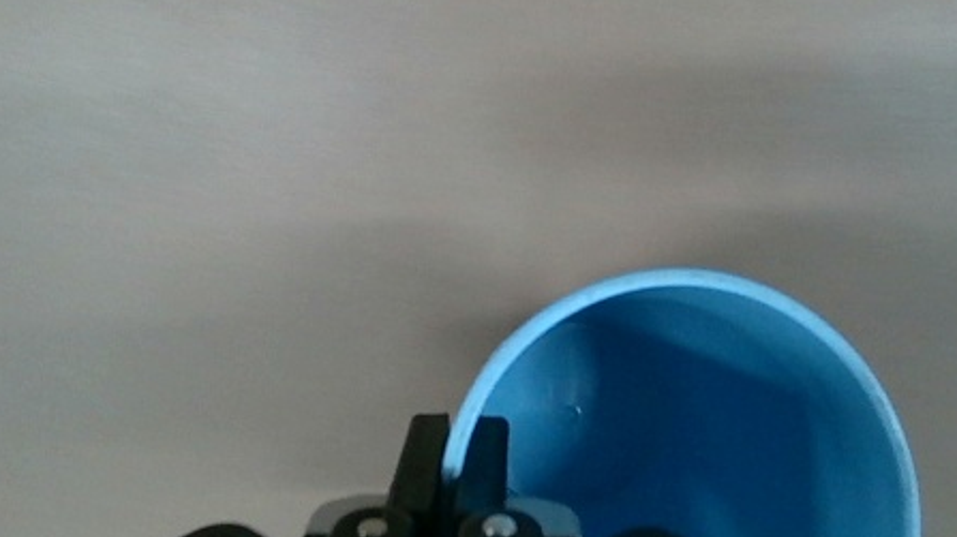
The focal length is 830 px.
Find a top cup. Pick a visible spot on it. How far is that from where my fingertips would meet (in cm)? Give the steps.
Where the fingertips would meet: at (455, 498), depth: about 16.4 cm
Top cup: at (684, 401), depth: about 20.5 cm
Forward = object depth - fingertip depth = 20.5 - 16.4 = 4.1 cm
Right of the fingertips: about 5.4 cm
Down from the fingertips: about -0.9 cm
Total distance = sqrt(forward^2 + right^2 + down^2) = sqrt(4.1^2 + 5.4^2 + (-0.9)^2) = 6.8 cm
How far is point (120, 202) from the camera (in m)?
0.24
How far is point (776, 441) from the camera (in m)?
0.17
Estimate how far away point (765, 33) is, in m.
0.23
